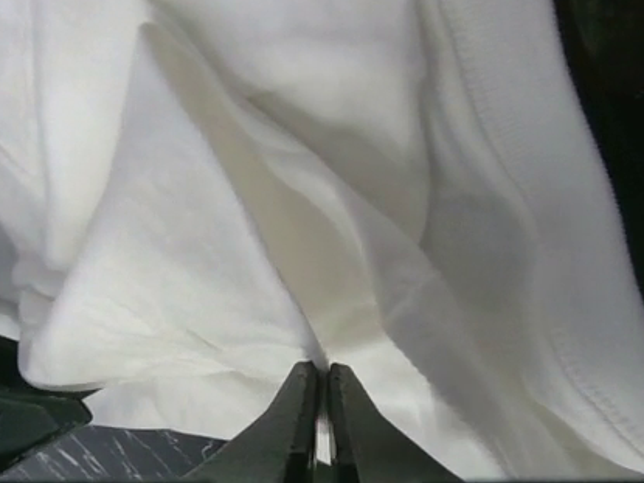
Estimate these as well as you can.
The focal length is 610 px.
The camera sees the white cloth at pixel 292,151 at a depth of 15.2 cm.
In camera coordinates, the surface at 522,398 has a depth of 15.7 cm.
The picture puts the surface at 256,159 at a depth of 15.7 cm.
Checking the surface at 114,218 against the surface at 356,138, the farther from the camera turns out to be the surface at 114,218.
The range from the camera to the surface at 275,292 is 15.8 cm.
From the lens, the surface at 241,269 is about 16.3 cm away.
A string stretched from the surface at 194,2 to the white cloth at pixel 292,151 would measure 4.1 cm.
The range from the camera to the surface at 194,2 is 14.8 cm.
